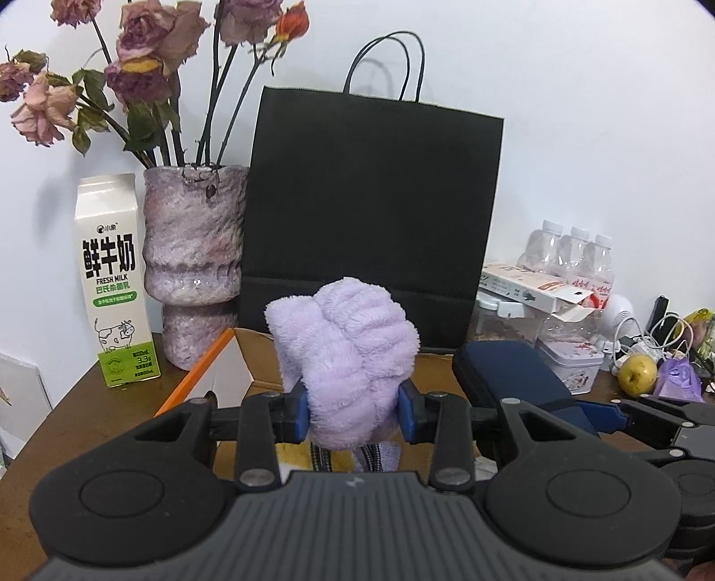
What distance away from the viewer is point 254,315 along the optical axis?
347 mm

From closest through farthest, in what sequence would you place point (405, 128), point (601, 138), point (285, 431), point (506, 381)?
point (285, 431) < point (506, 381) < point (405, 128) < point (601, 138)

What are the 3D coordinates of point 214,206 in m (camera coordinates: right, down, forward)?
(-0.141, -0.091, 0.305)

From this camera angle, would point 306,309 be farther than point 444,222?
No

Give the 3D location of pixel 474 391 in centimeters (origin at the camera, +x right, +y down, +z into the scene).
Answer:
(6.7, 5.3, 17.5)

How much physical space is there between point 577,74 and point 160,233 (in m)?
0.637

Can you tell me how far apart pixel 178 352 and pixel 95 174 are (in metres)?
0.319

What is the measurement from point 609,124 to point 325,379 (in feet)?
2.019

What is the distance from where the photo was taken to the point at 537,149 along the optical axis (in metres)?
0.408

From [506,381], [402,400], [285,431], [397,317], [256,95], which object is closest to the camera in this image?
[285,431]

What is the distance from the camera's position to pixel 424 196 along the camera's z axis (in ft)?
1.034

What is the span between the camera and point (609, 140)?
39.9 cm

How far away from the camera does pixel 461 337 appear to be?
365 millimetres

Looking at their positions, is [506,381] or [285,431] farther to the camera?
[506,381]

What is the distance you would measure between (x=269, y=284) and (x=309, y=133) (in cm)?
15.9

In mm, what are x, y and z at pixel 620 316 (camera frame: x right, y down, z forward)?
(454, 32, 440)

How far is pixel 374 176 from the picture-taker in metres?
0.310

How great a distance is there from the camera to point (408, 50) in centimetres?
35.3

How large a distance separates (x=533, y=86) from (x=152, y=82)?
19.22 inches

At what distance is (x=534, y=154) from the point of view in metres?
0.410

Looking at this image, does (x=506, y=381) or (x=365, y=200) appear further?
(x=365, y=200)

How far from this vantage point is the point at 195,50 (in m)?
0.205

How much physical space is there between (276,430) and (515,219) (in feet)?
1.519
